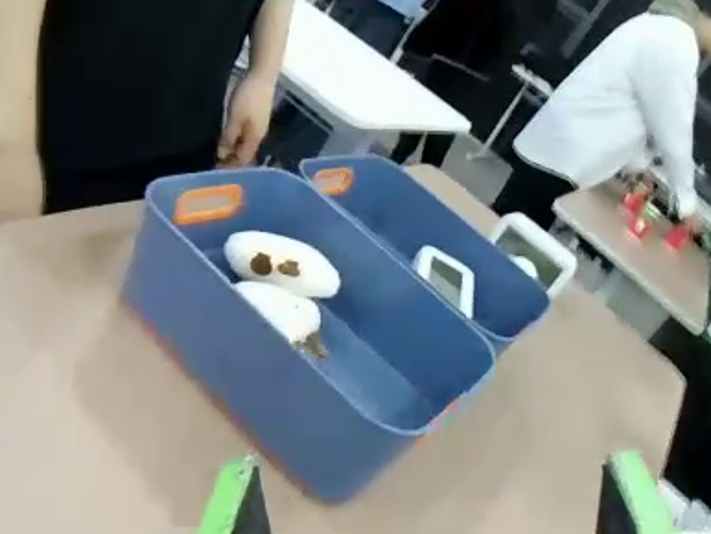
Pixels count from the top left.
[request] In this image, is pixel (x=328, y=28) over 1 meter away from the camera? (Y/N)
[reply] Y
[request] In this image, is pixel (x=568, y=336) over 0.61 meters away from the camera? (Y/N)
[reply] Y
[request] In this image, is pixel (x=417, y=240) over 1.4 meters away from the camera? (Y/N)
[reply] N
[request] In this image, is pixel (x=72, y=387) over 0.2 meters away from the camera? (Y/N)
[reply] Y
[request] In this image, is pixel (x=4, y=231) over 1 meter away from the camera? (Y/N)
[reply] N
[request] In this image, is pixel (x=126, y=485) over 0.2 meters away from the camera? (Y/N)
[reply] Y
